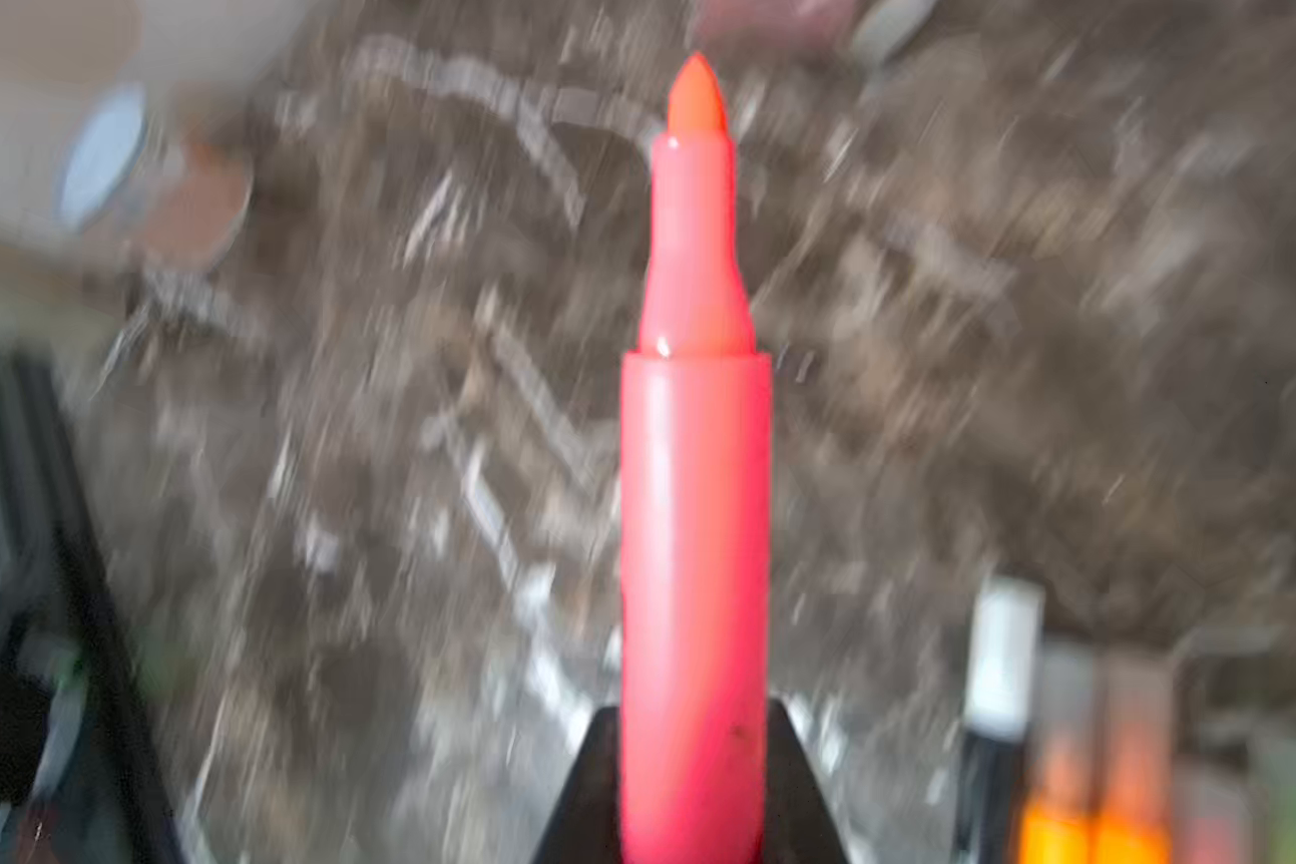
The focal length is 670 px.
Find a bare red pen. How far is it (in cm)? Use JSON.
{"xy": [675, 621], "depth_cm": 6.3}
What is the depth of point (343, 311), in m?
0.344
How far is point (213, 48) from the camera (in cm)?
48.4
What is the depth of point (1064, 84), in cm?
23.1
